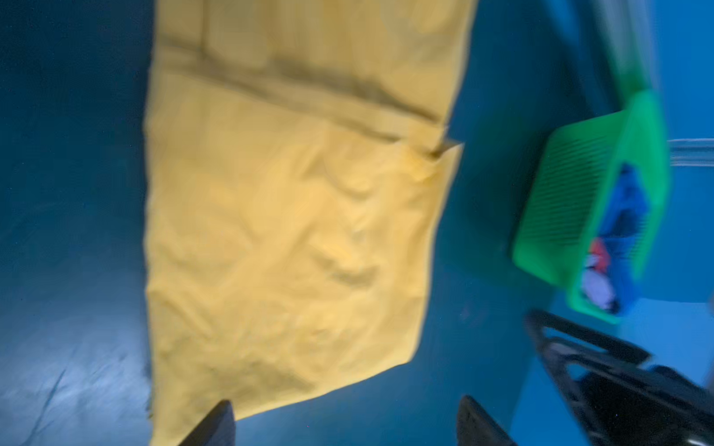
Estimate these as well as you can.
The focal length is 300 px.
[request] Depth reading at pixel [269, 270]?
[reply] about 199 mm
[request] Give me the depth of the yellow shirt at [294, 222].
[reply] about 200 mm
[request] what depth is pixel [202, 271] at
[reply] about 177 mm
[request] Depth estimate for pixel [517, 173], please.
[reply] about 430 mm
